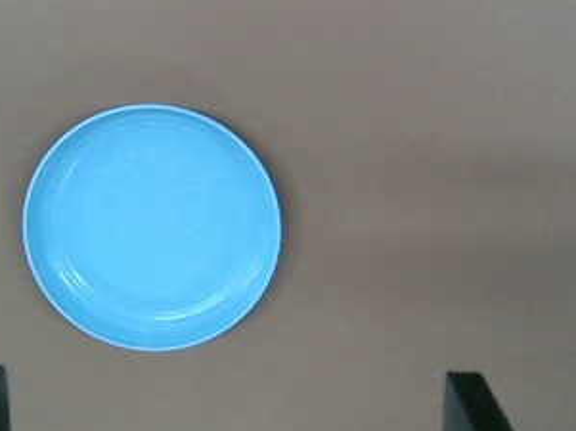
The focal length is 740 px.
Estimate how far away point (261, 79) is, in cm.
57.7
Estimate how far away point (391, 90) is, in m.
0.582
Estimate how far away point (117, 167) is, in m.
0.582
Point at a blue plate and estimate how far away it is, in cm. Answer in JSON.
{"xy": [154, 225], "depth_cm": 59.2}
